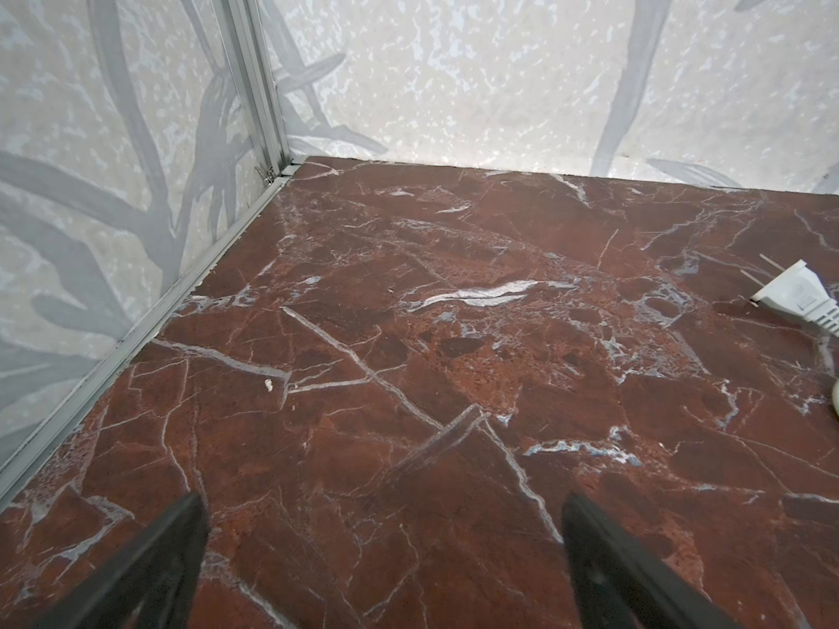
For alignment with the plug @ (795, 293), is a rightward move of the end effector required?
Yep.

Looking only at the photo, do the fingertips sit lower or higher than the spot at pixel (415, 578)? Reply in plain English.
In the photo, the fingertips appear higher than the spot at pixel (415, 578).

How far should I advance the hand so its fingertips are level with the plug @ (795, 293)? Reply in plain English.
Moving straight along its axis, the tool tip reaches the level of the plug @ (795, 293) after 138 mm.

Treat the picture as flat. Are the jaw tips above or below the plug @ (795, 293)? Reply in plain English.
The jaw tips appear below the plug @ (795, 293) in the picture.

